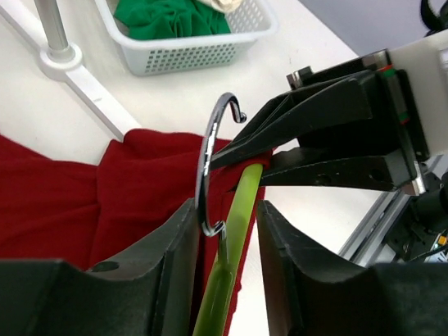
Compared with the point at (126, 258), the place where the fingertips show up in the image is higher.
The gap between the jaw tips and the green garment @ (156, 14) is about 38.9 centimetres.
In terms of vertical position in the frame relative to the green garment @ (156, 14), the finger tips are further down.
